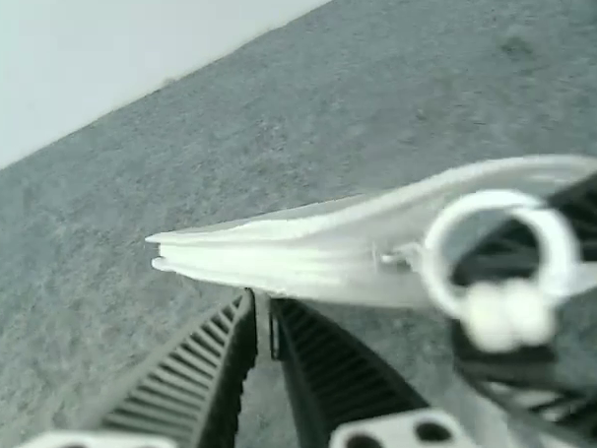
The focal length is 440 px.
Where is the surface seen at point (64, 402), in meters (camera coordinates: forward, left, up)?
(0.268, 0.140, -0.107)

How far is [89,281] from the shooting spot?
31.3 centimetres

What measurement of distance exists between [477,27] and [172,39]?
28.5 centimetres

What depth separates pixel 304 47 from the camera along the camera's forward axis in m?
0.431

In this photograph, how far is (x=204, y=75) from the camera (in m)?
0.429

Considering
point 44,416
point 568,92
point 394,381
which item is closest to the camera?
point 394,381

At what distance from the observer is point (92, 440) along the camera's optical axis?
0.072 meters

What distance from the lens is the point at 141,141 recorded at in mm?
386

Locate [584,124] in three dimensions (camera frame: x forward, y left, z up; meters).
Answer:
(0.315, -0.203, 0.070)

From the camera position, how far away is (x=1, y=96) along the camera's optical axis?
0.392 metres

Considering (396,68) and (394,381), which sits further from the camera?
(396,68)

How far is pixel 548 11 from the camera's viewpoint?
15.77 inches

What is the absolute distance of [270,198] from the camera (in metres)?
0.325

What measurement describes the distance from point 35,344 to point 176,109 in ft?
0.727

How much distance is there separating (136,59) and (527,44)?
35.2 cm

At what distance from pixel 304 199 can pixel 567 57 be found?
0.806ft

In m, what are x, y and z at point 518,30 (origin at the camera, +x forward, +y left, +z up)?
(0.390, -0.193, 0.170)

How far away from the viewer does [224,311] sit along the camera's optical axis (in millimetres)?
115

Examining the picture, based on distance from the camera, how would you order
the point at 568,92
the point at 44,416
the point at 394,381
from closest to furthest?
the point at 394,381, the point at 44,416, the point at 568,92

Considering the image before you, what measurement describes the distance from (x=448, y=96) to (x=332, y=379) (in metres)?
0.313

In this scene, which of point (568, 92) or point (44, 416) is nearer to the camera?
point (44, 416)

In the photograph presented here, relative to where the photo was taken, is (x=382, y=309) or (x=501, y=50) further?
(x=501, y=50)

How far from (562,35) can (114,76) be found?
40.3cm
